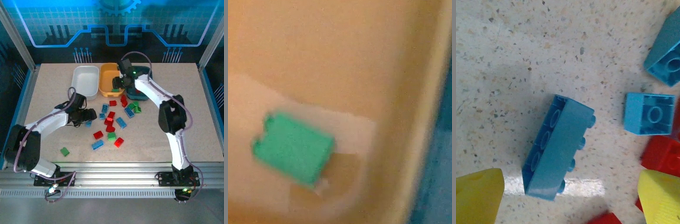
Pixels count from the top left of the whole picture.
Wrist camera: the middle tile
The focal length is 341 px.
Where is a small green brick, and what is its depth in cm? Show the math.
Location: (293, 147)
Opposite edges: (263, 132), (325, 164)
Apparent size = sqrt((325 - 263)^2 + (164 - 132)^2) = 70 px
Physical size ≈ 4.0 cm
Depth = focal length * physical size / apparent size = 341 * 4.0 / 70 = 19.5 cm
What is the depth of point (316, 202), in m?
0.200
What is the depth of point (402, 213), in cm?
13.3
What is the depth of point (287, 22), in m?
0.220
